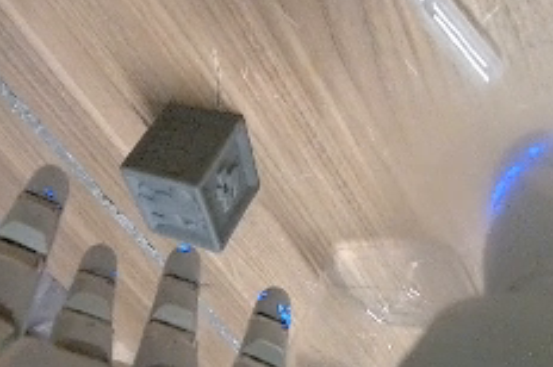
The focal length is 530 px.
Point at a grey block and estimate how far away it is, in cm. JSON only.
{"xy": [191, 170], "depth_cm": 28.5}
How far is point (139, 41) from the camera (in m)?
0.299
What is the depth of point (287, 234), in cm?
36.3
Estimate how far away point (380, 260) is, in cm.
33.2
